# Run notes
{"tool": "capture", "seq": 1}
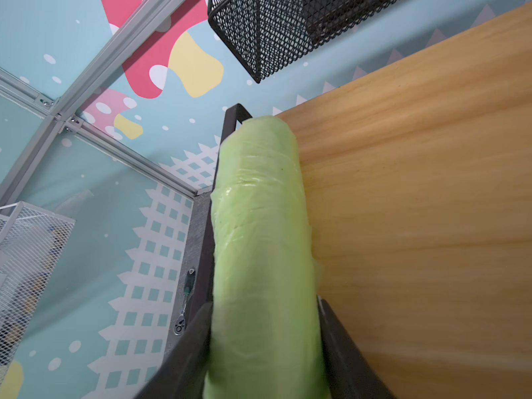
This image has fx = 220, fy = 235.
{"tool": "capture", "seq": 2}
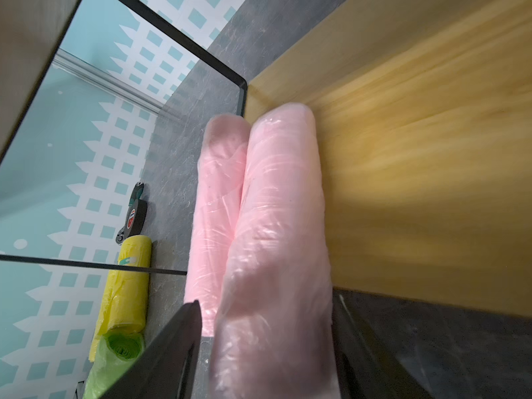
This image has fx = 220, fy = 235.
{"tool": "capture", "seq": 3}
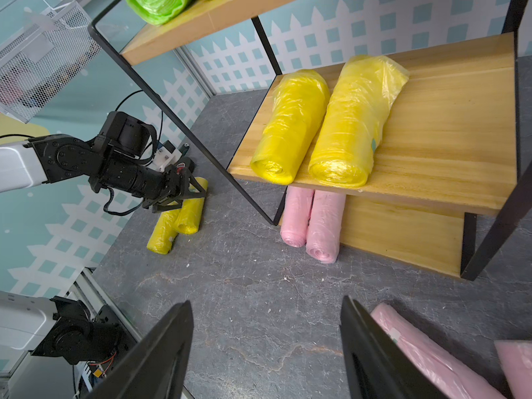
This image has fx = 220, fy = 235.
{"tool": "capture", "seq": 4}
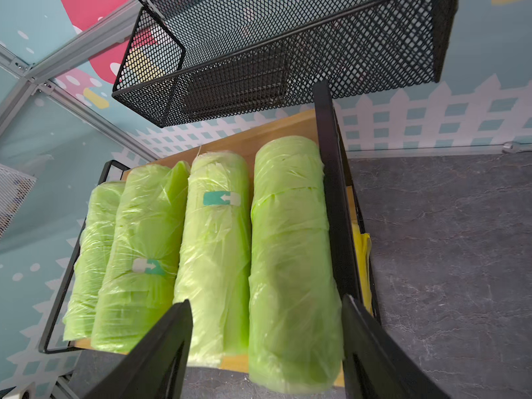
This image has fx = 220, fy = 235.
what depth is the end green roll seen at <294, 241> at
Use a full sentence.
The camera sees the end green roll seen at <294, 241> at a depth of 0.13 m.
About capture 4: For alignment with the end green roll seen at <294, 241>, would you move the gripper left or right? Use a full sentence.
The end green roll seen at <294, 241> is positioned to the gripper's right.
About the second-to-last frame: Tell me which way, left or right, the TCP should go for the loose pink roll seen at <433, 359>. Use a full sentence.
The loose pink roll seen at <433, 359> is positioned to the gripper's right.
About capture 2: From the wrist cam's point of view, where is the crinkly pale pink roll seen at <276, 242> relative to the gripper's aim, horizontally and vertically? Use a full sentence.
To center the crinkly pale pink roll seen at <276, 242> on the tool axis, the gripper moves 0.01 m right and 0.03 m up.
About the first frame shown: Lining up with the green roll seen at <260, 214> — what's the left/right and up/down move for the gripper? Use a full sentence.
Before approaching the green roll seen at <260, 214>, the arm must first move 0.00 m left and 0.04 m up.
